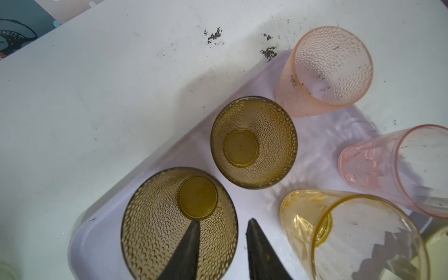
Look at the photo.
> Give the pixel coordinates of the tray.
(313, 135)
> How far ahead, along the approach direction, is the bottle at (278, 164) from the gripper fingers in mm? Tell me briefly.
I can't tell, because I don't see any bottle.
